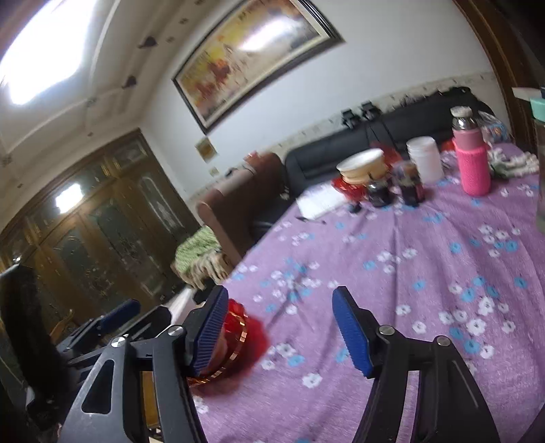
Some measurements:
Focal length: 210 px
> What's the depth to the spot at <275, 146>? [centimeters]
203.0 cm
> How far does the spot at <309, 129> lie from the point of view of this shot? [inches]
68.3 in
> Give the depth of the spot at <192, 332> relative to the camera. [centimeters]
7.6 cm
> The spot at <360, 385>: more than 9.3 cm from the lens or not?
yep
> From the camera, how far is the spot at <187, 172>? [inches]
118.1 in
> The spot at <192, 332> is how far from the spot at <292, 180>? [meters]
1.799 m
